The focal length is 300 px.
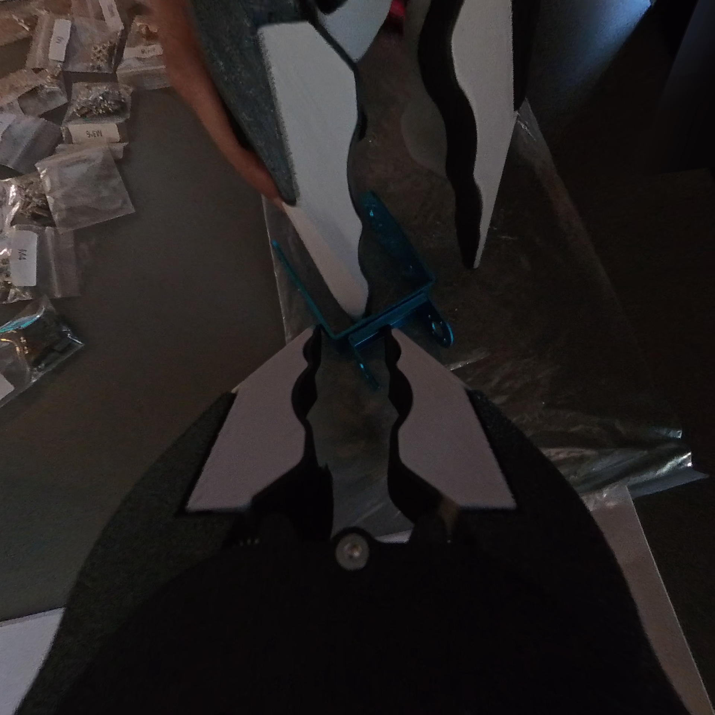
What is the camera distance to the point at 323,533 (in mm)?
136

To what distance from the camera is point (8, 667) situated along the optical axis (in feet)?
0.409

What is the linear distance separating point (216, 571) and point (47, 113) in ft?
0.991

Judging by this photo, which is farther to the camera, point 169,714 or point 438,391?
point 438,391

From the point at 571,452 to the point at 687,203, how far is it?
0.544 ft

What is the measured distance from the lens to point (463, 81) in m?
0.099

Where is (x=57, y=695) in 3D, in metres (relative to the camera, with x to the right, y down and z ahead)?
(-0.040, 0.045, 0.040)

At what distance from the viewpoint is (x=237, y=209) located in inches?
7.00

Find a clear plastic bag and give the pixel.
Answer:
(522, 348)

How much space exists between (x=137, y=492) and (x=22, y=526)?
0.453 feet

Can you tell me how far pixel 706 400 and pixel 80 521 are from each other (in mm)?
305

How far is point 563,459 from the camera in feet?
0.467

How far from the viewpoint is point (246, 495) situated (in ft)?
0.211

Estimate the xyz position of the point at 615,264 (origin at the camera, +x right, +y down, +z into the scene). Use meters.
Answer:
(0.144, -0.052, 0.167)

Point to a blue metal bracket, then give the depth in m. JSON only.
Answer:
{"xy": [390, 315], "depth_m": 0.142}

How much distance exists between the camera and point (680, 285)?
0.163 meters

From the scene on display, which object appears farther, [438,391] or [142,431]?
[142,431]

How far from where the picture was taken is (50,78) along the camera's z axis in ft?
0.655

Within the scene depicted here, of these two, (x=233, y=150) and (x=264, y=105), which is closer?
(x=264, y=105)
